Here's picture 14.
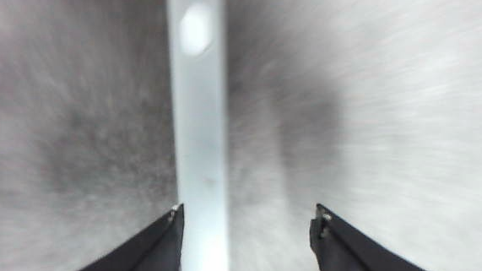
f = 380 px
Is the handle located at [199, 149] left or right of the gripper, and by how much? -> 2.0 cm left.
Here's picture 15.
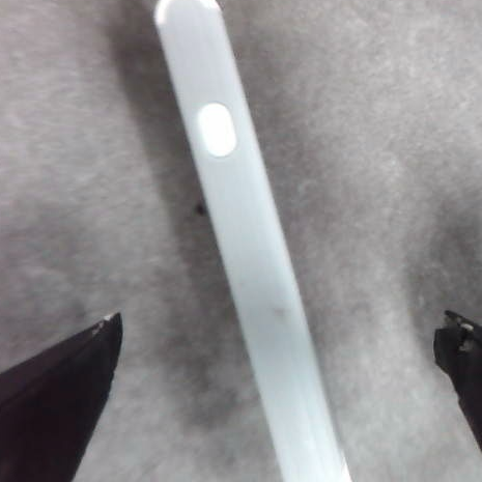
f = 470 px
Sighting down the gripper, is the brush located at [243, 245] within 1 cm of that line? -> No.
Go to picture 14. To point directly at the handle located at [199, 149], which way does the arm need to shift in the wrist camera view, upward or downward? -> Up.
